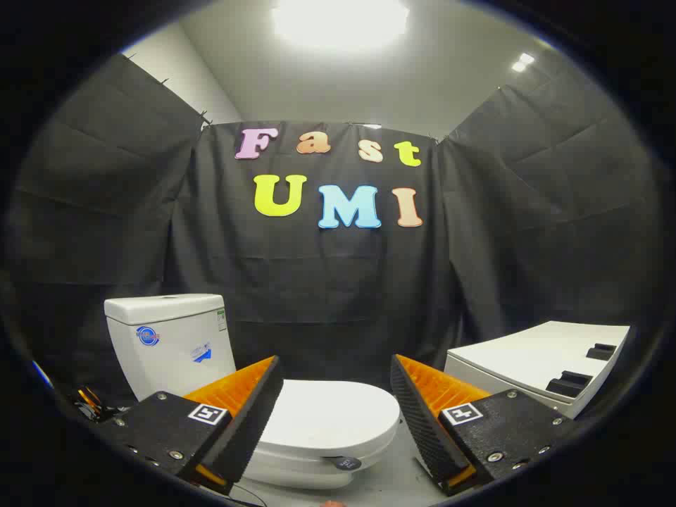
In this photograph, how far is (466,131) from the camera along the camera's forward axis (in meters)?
1.05

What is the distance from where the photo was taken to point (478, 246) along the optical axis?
3.349ft

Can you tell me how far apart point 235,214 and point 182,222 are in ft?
1.20

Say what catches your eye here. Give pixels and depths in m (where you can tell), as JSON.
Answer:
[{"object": "white toilet lid", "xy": [329, 416]}, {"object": "bowl", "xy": [301, 473]}, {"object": "white tank", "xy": [167, 341], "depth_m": 0.346}]

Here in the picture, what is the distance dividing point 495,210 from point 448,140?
2.563 ft

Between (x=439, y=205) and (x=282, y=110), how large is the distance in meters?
2.31

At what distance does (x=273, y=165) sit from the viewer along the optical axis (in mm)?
1387

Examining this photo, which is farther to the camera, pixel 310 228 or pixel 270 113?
pixel 270 113

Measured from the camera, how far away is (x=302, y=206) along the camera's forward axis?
4.402 feet

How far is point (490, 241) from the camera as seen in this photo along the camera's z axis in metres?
0.93

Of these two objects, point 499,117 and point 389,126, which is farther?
point 389,126

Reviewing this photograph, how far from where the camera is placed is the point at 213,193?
4.000ft

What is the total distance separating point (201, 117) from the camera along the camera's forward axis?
120.3 centimetres

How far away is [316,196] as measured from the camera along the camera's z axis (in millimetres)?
1361

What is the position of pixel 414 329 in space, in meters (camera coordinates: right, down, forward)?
(0.463, 0.532, 1.252)

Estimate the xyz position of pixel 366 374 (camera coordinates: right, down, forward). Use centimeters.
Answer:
(17.2, 85.9, 120.2)

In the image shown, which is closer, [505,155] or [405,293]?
[505,155]

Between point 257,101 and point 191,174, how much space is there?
177.8 centimetres
